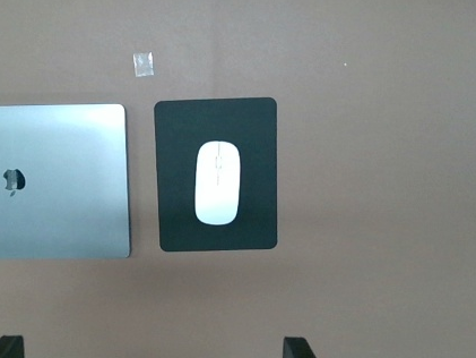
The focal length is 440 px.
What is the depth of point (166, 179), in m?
0.599
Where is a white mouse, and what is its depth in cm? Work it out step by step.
Pixel: (217, 159)
Edge pixels: (215, 225), (219, 141)
Size in the image = √((219 - 215)² + (225 - 141)²) = 84 px
Actual size ≈ 11.5 cm
Depth = focal length · actual size / size in the image = 440 · 11.5 / 84 = 60.2 cm
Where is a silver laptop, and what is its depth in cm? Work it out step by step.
Pixel: (26, 181)
Edge pixels: (14, 107), (17, 257)
Size in the image = √((17 - 14)² + (257 - 107)²) = 150 px
Actual size ≈ 20.7 cm
Depth = focal length · actual size / size in the image = 440 · 20.7 / 150 = 60.7 cm
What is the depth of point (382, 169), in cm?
59.1
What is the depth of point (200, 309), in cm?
62.6
